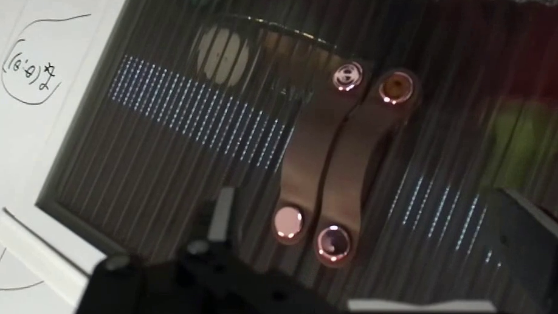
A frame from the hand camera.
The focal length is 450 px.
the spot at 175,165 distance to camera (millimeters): 257
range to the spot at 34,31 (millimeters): 844
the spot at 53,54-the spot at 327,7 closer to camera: spot at 327,7
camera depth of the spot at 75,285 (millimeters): 262
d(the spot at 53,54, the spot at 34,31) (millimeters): 89
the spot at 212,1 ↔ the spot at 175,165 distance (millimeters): 102
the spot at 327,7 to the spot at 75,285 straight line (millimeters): 213
